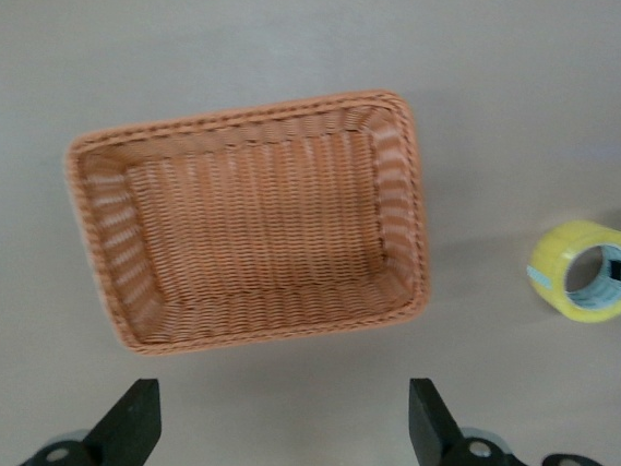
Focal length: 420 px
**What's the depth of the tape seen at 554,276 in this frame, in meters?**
The camera is 0.47 m from the tape seen at 554,276.

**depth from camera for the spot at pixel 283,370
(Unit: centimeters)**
It's 54 cm away.

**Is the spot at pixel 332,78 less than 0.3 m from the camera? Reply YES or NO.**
NO

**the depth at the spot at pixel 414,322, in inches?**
21 in, roughly.

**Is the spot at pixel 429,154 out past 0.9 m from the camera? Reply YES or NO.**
NO

